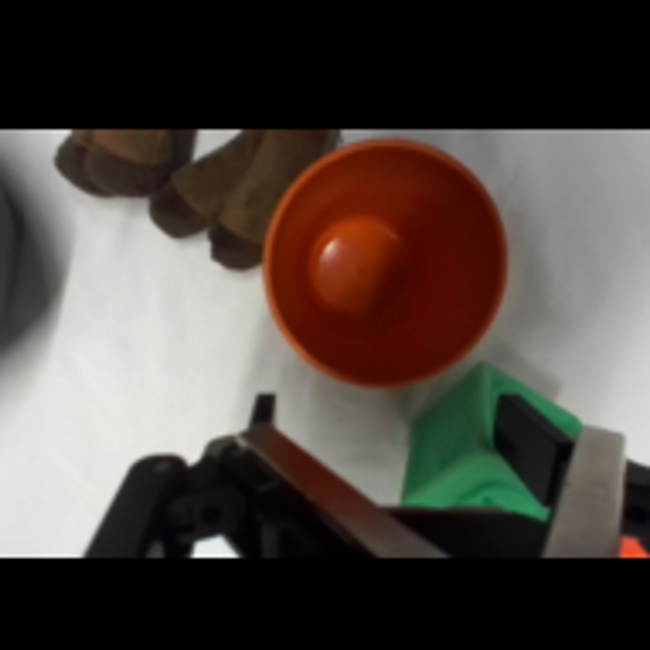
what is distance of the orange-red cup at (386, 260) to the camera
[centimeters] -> 19.8 cm.
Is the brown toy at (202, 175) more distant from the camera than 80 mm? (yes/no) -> Yes.
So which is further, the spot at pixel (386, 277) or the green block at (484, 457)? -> The spot at pixel (386, 277).
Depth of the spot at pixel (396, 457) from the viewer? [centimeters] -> 22.5 cm.
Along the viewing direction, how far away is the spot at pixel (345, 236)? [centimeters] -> 19.5 cm.
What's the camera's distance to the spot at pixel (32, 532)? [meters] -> 0.227 m.
